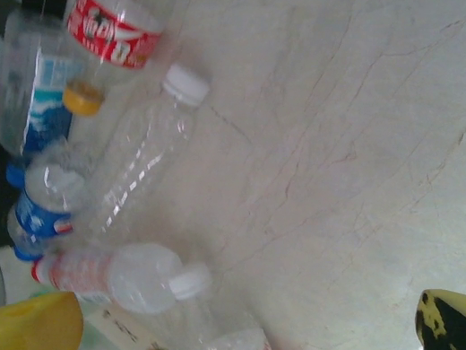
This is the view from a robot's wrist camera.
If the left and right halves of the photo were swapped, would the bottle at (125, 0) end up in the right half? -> Yes
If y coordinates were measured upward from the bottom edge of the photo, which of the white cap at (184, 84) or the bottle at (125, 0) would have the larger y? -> The bottle
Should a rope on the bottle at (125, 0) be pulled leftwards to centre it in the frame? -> No
